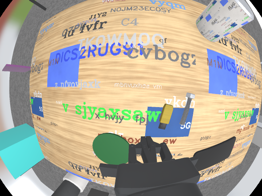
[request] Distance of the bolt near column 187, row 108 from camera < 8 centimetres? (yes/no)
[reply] No.
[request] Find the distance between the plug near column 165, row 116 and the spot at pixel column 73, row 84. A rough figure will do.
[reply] Around 18 centimetres.
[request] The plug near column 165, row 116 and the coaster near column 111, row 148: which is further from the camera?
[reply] The coaster.
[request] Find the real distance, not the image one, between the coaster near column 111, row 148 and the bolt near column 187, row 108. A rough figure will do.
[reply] Around 16 centimetres.
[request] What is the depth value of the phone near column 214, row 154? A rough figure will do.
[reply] Around 14 centimetres.
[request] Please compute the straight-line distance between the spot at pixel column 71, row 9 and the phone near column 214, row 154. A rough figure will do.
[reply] Around 55 centimetres.
